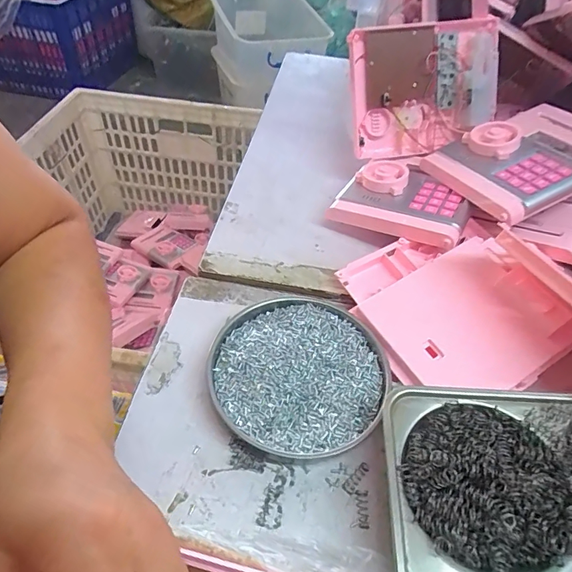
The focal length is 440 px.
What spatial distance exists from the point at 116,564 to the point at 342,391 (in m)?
0.212

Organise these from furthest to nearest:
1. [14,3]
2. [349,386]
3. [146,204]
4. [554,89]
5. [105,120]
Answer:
[14,3]
[146,204]
[105,120]
[554,89]
[349,386]

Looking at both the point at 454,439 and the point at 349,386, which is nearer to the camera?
the point at 454,439

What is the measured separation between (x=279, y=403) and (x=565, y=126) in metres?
0.416

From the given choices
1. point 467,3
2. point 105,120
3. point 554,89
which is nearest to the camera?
point 467,3

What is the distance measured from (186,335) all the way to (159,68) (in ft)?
7.110

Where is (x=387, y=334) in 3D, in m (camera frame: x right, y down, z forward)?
(0.083, 0.039, 0.357)

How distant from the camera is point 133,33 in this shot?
2.181 meters

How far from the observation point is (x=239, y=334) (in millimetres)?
356

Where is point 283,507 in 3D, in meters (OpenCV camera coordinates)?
(-0.002, 0.146, 0.288)

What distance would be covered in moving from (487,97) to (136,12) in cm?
220.3

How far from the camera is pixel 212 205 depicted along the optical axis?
143.1cm

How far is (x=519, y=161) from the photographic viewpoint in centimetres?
42.6

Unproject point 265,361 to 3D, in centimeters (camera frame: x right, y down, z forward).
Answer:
(-1.6, 5.8, 33.9)

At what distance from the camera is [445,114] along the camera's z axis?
49.5cm

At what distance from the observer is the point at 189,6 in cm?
205.6

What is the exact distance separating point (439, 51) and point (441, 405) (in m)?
0.380

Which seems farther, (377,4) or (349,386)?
(377,4)

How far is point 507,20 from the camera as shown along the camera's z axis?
55.6 cm

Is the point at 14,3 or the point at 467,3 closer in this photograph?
the point at 467,3

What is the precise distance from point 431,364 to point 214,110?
1.049m

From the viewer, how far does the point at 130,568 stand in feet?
0.480

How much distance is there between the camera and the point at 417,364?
0.345 m
